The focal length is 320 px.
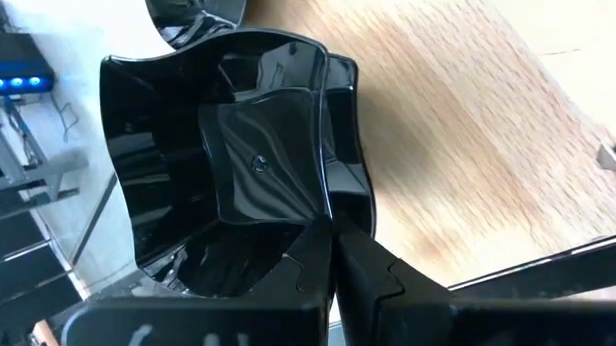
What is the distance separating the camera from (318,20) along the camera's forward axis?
0.512 feet

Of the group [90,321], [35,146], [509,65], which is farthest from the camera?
[35,146]

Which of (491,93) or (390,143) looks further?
(390,143)

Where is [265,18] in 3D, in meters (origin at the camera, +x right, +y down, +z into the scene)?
(-0.023, -0.082, 0.172)

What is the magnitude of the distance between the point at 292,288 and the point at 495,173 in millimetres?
108

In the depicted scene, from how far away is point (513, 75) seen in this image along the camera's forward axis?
119mm

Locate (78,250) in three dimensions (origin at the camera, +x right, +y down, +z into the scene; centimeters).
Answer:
(-259.7, 87.7, 360.1)

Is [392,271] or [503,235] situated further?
[503,235]

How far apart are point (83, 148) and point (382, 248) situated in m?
3.442

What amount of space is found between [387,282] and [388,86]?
0.342ft

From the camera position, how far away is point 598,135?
0.360ft

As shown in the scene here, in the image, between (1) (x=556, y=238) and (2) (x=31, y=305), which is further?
(2) (x=31, y=305)

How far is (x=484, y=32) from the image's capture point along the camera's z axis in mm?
120

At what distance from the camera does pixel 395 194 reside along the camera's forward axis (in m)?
0.160

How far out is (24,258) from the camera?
308.4cm

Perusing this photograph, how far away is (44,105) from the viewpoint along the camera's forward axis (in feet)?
9.844

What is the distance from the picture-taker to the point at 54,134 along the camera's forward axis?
9.781 ft

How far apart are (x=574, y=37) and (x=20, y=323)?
4072 mm

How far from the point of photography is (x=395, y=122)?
5.87 inches

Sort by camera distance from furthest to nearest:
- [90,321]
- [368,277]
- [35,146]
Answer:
[35,146], [368,277], [90,321]

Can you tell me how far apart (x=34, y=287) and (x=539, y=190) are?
4155 mm

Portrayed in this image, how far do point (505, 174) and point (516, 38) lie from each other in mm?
51

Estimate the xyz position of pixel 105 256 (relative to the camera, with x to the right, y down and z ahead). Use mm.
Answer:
(-2035, 839, 3204)
